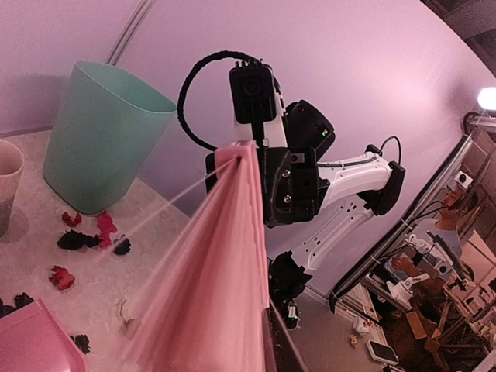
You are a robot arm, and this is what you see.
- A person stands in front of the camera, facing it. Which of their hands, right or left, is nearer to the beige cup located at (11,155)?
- right
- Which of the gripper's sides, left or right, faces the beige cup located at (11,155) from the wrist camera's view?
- left
